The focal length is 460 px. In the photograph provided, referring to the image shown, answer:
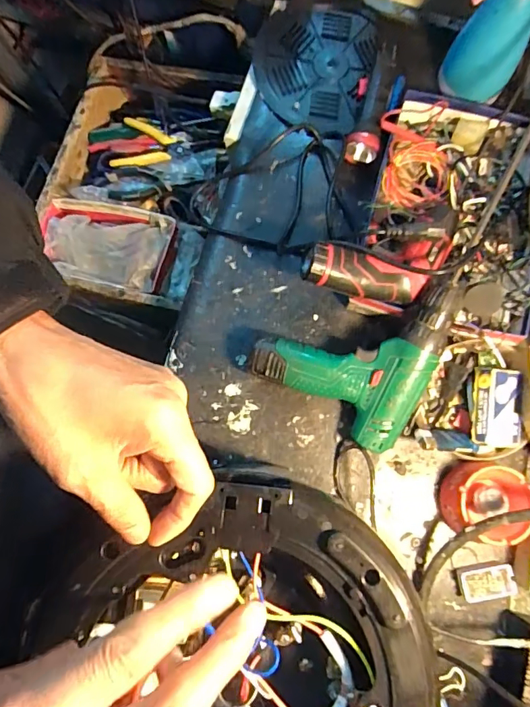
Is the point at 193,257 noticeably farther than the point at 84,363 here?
Yes

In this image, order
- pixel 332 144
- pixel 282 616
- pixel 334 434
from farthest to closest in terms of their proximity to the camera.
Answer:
pixel 332 144
pixel 334 434
pixel 282 616

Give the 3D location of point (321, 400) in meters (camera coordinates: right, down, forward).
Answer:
(0.066, 0.054, 0.521)

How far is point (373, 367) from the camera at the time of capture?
1.561 ft

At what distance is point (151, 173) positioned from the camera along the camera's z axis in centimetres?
72.1

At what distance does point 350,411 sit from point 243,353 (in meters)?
0.141

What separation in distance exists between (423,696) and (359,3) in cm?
78.8

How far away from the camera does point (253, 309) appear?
1.812ft

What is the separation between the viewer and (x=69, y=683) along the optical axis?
160mm

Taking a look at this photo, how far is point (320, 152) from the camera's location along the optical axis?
596 mm

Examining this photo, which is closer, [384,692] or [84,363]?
[84,363]

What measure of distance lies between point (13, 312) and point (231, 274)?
0.351m

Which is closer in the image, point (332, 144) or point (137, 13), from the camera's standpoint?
point (332, 144)

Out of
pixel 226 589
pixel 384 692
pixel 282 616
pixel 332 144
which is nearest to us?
pixel 226 589

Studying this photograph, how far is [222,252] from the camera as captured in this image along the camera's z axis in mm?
571

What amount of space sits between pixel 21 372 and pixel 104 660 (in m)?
0.132

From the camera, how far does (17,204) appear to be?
0.871 ft

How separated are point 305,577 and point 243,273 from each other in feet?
1.144

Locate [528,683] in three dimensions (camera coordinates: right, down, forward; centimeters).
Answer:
(24.9, 31.1, 41.0)

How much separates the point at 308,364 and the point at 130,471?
25.6 cm

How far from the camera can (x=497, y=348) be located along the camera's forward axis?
512mm

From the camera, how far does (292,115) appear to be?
1.964 feet

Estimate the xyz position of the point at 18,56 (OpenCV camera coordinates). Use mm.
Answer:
(-485, -585, 968)
